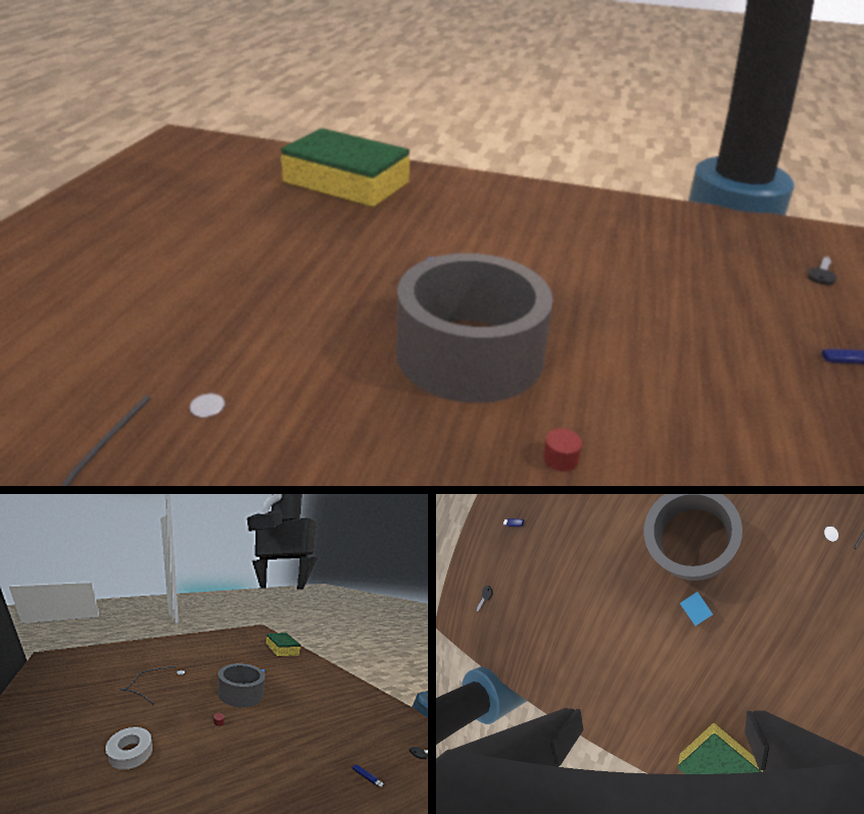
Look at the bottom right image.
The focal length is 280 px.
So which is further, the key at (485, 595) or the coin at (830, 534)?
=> The key
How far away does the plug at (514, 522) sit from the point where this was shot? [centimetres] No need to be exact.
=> 33 cm
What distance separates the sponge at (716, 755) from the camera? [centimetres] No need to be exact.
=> 30 cm
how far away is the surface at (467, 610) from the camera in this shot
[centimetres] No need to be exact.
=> 37 cm
